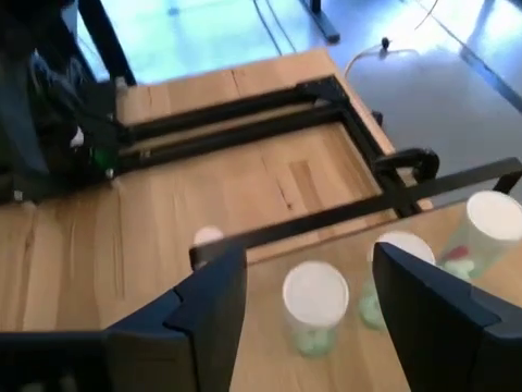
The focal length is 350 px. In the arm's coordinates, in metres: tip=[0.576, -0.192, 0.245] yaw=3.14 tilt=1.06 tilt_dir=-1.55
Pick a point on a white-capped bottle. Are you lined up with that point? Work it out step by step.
White-capped bottle: at (315, 305)
Where the gripper would land if lowered vertically: (314, 304)
Offset right in the image ≈ 0.001 m
Offset up in the image ≈ 0.000 m
Image right, in the arm's axes = (cos(yaw), sin(yaw)) = (cos(3.14), sin(3.14)) = (-1.000, 0.002)
Image up, in the arm's axes = (-sin(yaw), cos(yaw)) = (-0.002, -1.000)
Move = offset right × image right + offset up × image up = 0.001 × (-1.000, 0.002) + 0.000 × (-0.002, -1.000) = (-0.001, 0.000) m
Goal = tip + move = (0.576, -0.192) + (-0.001, 0.000) = (0.575, -0.192) m
Length of the move = √((-0.001)² + 0.000²) = 0.001 m
Lined up (within 0.02 m)? 0.001 < 0.02, so yes
